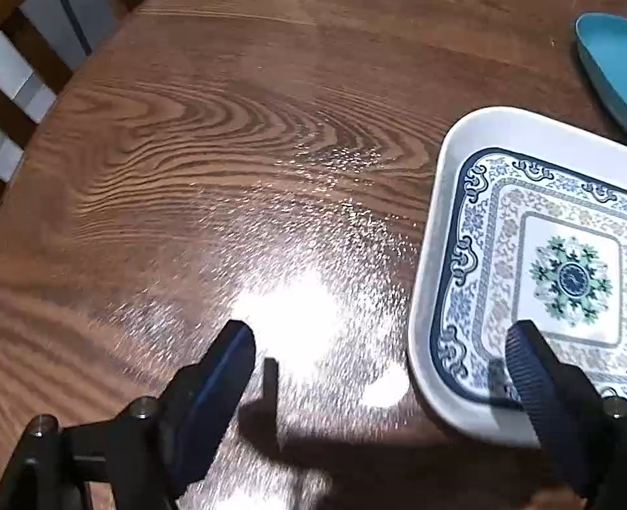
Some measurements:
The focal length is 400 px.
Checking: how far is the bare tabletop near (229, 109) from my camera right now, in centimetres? 19.8 centimetres
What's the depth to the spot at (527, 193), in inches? 6.5 inches
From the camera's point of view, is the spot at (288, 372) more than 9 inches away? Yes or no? no
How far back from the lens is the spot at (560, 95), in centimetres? 19.3 centimetres
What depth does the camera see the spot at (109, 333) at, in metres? 0.158 metres
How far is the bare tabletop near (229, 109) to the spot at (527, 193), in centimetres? 15.7 centimetres
